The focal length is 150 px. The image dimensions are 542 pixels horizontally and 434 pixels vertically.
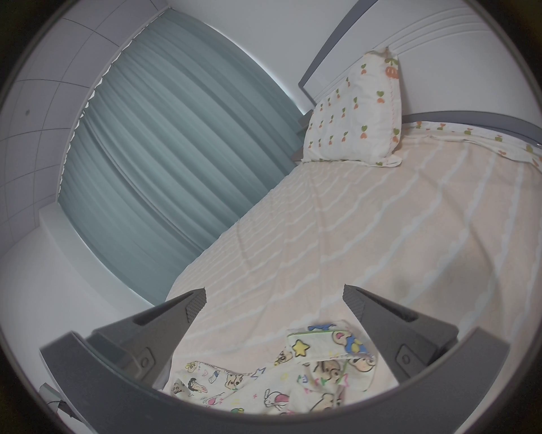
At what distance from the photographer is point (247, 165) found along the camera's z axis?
127.2 centimetres

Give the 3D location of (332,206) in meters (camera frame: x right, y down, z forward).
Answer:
(0.171, -0.028, 0.384)

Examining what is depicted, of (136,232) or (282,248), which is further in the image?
(136,232)

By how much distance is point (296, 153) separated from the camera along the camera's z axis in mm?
1310

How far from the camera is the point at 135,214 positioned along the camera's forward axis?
1.27 m

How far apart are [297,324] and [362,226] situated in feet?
0.74

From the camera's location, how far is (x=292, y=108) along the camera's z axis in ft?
3.76

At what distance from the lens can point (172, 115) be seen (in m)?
1.01

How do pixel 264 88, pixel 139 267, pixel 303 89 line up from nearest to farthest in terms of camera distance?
pixel 303 89, pixel 264 88, pixel 139 267

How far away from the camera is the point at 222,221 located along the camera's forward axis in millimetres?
1427

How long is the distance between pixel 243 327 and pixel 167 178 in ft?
4.75

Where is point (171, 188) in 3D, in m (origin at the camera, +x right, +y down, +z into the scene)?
(-0.962, -0.275, 1.242)

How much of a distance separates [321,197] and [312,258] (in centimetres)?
23.3

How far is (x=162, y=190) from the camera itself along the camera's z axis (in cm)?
123.2

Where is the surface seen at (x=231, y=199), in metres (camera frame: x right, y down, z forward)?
(-0.369, -0.165, 1.361)

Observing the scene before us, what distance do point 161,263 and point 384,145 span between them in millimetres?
2233

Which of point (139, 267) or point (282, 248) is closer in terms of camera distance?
point (282, 248)

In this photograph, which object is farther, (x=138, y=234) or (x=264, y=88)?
(x=138, y=234)

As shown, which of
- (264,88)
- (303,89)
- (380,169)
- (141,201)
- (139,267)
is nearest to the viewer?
(380,169)

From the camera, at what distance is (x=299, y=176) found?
30.79 inches

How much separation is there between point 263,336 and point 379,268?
24.6 cm

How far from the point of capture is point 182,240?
4.710ft

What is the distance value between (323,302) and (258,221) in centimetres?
56.4
